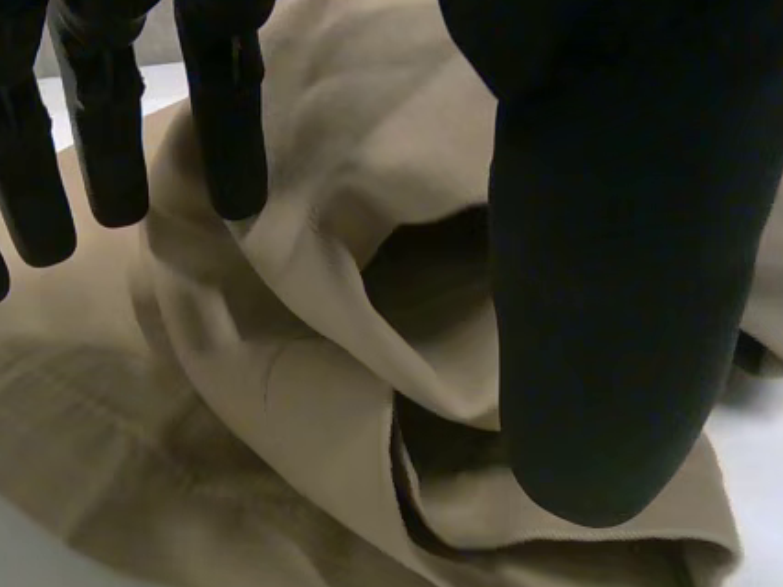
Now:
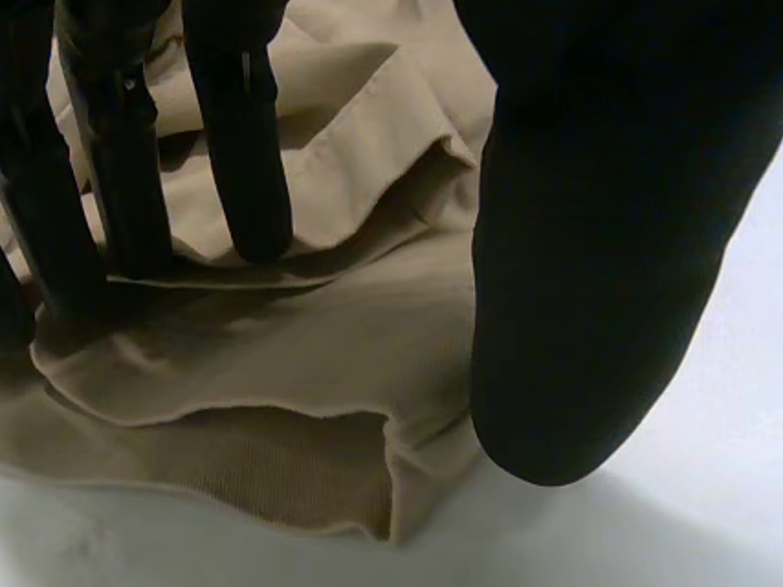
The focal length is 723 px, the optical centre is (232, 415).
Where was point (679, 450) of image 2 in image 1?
out of view
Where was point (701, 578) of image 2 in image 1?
out of view
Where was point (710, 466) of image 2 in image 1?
out of view
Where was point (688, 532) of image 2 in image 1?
out of view
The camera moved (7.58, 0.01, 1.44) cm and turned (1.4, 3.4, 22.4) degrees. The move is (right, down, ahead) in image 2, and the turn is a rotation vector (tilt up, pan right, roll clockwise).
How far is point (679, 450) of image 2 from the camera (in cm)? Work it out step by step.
Same point in image 1: out of view, so can't triangulate
Depth ≈ 12.9 cm
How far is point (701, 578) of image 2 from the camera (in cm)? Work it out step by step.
Same point in image 1: out of view, so can't triangulate
Depth ≈ 10.9 cm
